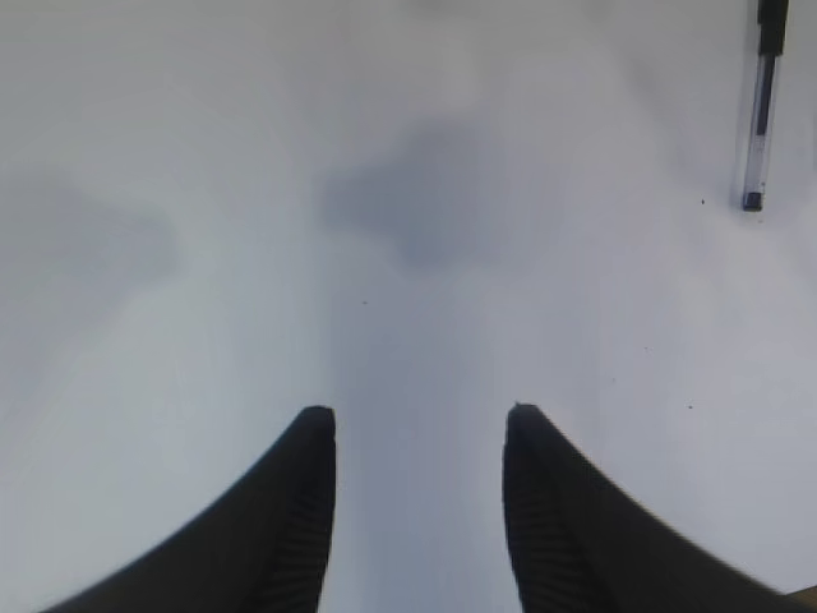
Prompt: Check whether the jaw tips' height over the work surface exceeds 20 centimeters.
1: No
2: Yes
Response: 1

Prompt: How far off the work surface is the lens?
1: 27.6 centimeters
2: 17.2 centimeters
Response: 1

